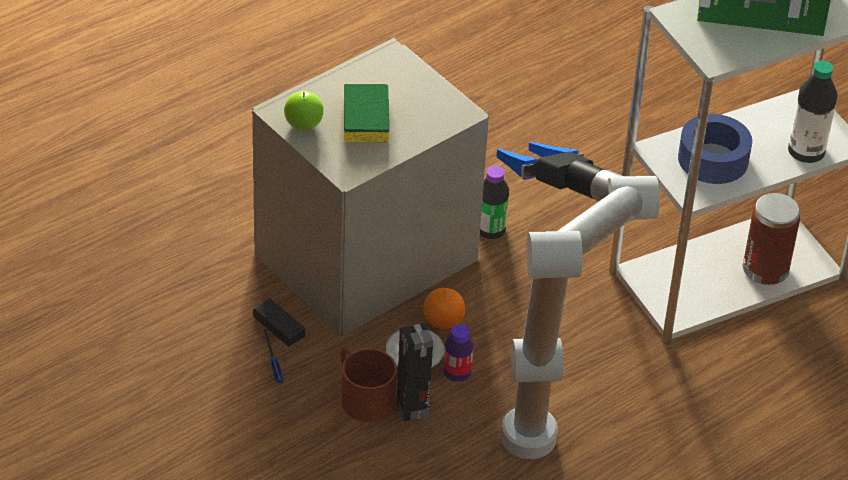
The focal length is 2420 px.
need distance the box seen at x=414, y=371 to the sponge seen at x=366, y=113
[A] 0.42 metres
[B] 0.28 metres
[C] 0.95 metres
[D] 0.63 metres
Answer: A
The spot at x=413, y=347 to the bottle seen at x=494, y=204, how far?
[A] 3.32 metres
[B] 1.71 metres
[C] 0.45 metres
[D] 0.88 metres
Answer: C
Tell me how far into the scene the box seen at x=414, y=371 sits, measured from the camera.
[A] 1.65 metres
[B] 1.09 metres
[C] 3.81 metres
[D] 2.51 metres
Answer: C
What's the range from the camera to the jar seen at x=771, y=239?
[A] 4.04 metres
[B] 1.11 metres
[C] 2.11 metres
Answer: A
